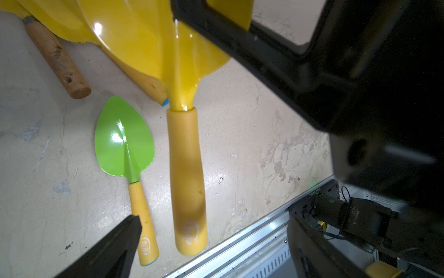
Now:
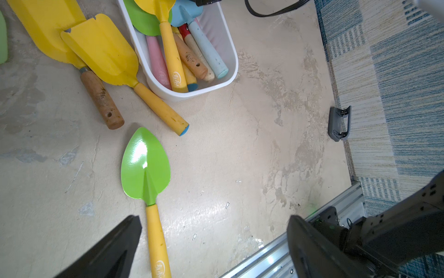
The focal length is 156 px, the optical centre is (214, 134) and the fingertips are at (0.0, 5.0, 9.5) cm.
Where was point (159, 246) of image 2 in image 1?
[144, 224]
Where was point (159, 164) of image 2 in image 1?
[141, 139]
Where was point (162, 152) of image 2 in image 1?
[143, 125]
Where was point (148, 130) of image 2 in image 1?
[123, 100]
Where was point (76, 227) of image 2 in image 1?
[52, 206]
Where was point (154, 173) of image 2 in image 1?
[135, 148]
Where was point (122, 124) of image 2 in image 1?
[89, 93]
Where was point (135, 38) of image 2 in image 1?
out of view
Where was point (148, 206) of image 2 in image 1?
[130, 183]
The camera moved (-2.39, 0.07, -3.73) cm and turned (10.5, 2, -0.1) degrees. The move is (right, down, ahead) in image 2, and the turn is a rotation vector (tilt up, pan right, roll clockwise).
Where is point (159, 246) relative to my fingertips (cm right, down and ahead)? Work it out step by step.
Match in image 1: (144, 224)
Lens distortion: small
Without the rotation = (144, 224) rotated by (-10.5, -2, 0.1) degrees = (127, 269)
Disparity in x = 127 - 159 = -32 px
Pixels from centre = 127 - 214 = -87 px
Depth = (focal length · move right - pixels from centre · move ahead) / disparity = (156 · (-2.39) - (-87) · (-3.73)) / (-32) = (-372.84 - 324.51) / (-32) = -697.35 / (-32) = 21.8 cm
Right of the camera ≈ -7.7 cm
Down from the camera ≈ 14.7 cm
From the fingertips = (right, down, depth) - fingertips = (-7.7, 14.7, 21.8) - (0.0, 5.0, 9.5) = (-7.7, 9.7, 12.3) cm
If I closed now, would that point be between the fingertips? no
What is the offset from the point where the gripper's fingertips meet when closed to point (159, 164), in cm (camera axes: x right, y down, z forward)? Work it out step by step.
Match in image 1: (141, 139)
Lens distortion: small
Without the rotation = (141, 139) rotated by (-10.5, -2, 0.1) degrees = (132, 168)
Disparity in x = 132 - 159 = -27 px
Pixels from centre = 132 - 214 = -82 px
Depth = (focal length · move right - pixels from centre · move ahead) / disparity = (156 · (-2.39) - (-82) · (-3.73)) / (-27) = (-372.84 - 305.86) / (-27) = -678.7 / (-27) = 25.1 cm
Right of the camera ≈ -8.9 cm
Down from the camera ≈ 4.4 cm
From the fingertips = (right, down, depth) - fingertips = (-8.9, 4.4, 25.1) - (0.0, 5.0, 9.5) = (-8.9, -0.6, 15.6) cm
If I closed now, would that point be between the fingertips? no
